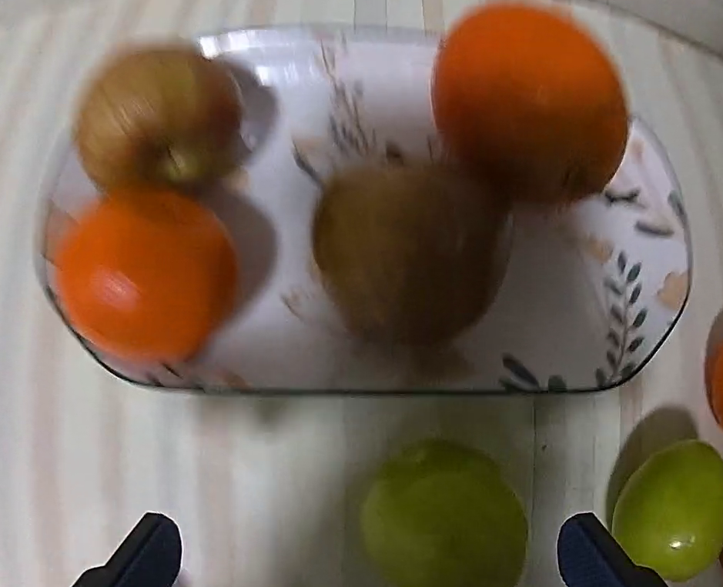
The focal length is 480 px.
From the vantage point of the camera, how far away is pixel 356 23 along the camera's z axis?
0.226m

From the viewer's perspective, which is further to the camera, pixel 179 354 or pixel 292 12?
pixel 292 12

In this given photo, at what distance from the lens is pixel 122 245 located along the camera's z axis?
0.399ft

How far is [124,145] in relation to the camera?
137mm

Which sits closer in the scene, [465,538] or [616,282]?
[465,538]

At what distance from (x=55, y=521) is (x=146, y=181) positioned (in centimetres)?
14.6

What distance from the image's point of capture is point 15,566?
0.147 meters

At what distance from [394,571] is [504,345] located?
91 millimetres

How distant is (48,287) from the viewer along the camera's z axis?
0.153 meters

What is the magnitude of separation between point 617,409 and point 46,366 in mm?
252

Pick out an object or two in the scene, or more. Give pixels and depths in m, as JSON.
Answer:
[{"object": "plate", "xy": [657, 288], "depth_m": 0.176}]

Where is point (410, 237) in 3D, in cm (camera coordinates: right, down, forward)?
(1.3, -1.5, 12.5)

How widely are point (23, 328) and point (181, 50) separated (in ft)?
0.451

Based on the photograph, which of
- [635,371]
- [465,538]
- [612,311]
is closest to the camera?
[465,538]

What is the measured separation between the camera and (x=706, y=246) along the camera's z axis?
209 millimetres

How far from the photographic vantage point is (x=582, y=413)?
0.181 meters

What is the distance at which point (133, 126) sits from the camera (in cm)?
13.5

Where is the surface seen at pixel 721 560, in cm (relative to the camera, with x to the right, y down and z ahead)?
(18.5, 12.4, 15.8)
